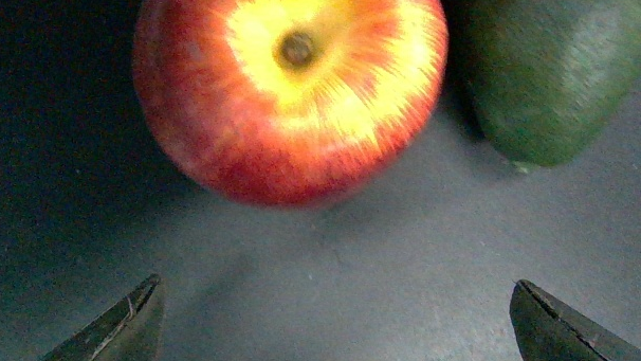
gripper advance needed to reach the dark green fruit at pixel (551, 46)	4.7 cm
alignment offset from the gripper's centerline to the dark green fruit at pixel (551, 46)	right: 6.1 cm, up: 4.8 cm
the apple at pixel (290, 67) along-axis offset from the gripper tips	1.6 cm
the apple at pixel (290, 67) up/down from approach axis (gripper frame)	up: 4.9 cm
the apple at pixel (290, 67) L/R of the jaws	left
